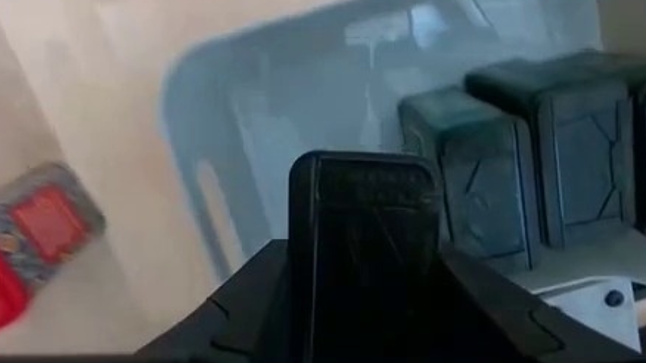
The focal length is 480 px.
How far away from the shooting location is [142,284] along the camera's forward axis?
0.265 meters

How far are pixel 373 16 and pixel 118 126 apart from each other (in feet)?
0.445

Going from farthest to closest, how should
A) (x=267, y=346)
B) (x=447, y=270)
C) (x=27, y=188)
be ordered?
1. (x=27, y=188)
2. (x=447, y=270)
3. (x=267, y=346)

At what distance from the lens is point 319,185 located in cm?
9.3

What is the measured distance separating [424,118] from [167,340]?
138 millimetres

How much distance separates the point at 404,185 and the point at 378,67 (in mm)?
149

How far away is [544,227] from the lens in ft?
0.550

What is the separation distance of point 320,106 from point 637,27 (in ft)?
0.468

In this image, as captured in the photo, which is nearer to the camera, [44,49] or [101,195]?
[44,49]

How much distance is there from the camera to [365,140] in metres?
0.241

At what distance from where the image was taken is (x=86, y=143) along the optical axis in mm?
240

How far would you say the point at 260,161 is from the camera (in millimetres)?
245

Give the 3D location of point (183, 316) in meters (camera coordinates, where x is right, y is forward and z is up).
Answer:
(-0.079, 0.272, -0.076)

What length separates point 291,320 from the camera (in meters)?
0.089

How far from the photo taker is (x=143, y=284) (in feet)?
0.870

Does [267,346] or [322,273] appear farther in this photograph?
[322,273]

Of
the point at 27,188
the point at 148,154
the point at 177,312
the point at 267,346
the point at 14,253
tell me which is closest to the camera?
the point at 267,346

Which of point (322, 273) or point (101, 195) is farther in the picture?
point (101, 195)

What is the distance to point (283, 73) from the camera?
0.757 feet

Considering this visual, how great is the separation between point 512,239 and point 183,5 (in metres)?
0.174

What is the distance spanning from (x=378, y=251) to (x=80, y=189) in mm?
204

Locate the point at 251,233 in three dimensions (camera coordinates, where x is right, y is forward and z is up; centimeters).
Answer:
(-3.8, 25.7, -2.8)

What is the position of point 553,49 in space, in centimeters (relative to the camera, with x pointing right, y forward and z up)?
(11.0, 22.9, 6.3)
